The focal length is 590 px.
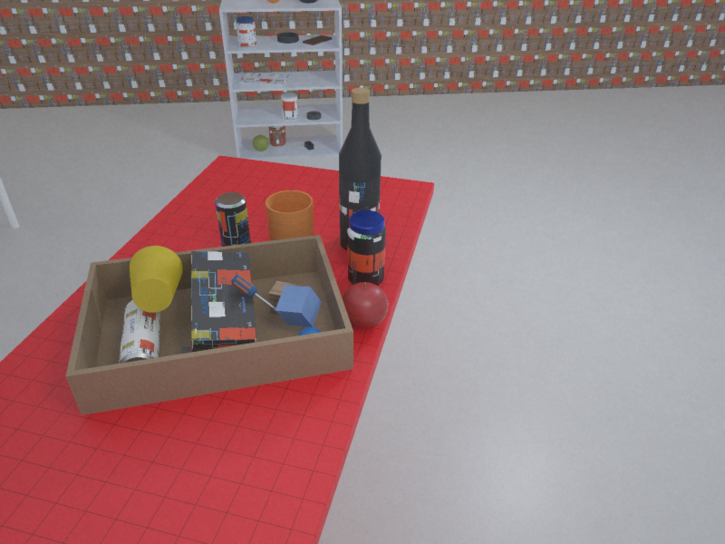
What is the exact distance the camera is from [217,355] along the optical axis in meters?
0.79

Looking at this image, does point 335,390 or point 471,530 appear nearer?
point 335,390

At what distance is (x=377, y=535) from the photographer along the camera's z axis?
1329 millimetres

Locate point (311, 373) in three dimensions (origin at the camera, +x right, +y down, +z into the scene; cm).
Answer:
(-7.5, 14.8, 85.7)

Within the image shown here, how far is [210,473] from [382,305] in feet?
1.15

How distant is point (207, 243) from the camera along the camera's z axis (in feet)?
3.74

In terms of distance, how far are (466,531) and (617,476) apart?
0.43 meters

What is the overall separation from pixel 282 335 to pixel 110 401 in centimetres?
26.3

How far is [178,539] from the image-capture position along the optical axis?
0.66 meters

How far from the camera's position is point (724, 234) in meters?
2.38

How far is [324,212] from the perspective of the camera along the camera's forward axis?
1241 millimetres

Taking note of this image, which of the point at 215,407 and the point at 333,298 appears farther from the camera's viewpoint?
the point at 333,298

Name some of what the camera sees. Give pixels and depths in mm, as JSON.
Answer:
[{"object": "bottle", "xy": [358, 166], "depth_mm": 1012}, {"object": "block", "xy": [298, 306], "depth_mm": 862}, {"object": "can", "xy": [232, 218], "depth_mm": 1008}]

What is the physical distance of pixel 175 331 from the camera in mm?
931

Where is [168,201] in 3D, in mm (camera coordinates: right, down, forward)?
(-844, -305, 2543)

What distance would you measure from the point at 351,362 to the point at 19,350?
51.0 centimetres

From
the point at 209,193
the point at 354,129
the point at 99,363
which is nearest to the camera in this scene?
the point at 99,363

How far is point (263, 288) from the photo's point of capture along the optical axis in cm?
102.3
